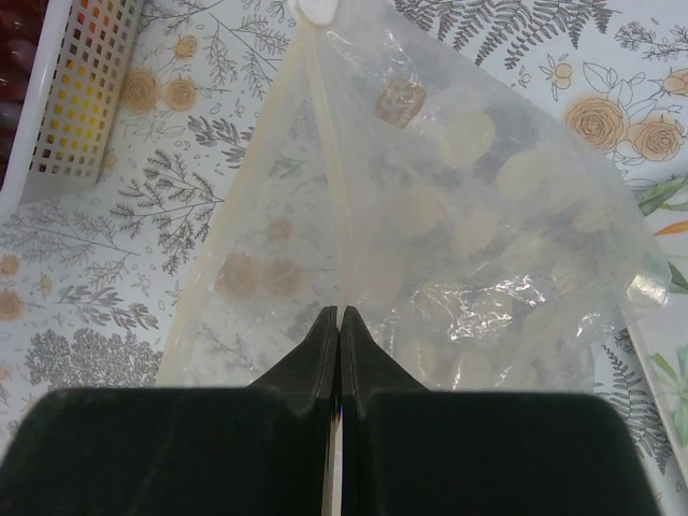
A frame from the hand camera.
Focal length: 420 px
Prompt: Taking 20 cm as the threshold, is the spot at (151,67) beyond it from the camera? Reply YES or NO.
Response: YES

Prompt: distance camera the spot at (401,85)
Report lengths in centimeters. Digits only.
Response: 33.1

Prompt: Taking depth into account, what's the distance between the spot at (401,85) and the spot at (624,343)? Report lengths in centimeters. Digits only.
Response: 24.9

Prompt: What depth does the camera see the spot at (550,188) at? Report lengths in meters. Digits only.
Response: 0.314

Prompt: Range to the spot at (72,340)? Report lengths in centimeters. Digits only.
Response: 38.7

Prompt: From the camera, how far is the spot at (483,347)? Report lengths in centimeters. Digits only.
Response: 32.3

